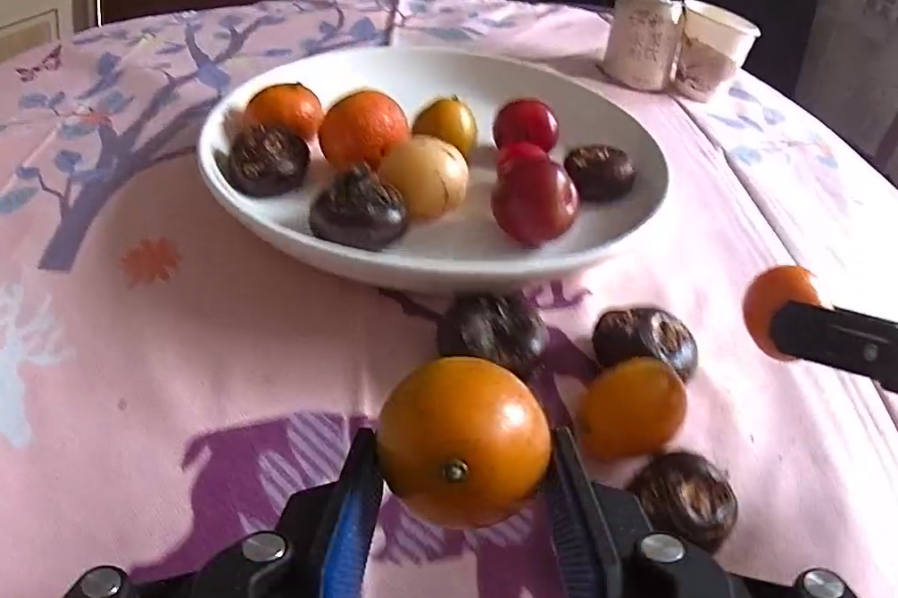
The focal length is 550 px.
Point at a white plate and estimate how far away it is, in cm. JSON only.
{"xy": [479, 248], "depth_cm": 25.5}
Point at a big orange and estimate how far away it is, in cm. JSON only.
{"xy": [465, 441], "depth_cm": 10.1}
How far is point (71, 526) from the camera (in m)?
0.144
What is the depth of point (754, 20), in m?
1.181
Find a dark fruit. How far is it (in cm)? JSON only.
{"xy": [500, 328], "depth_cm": 20.4}
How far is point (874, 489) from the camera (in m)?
0.183
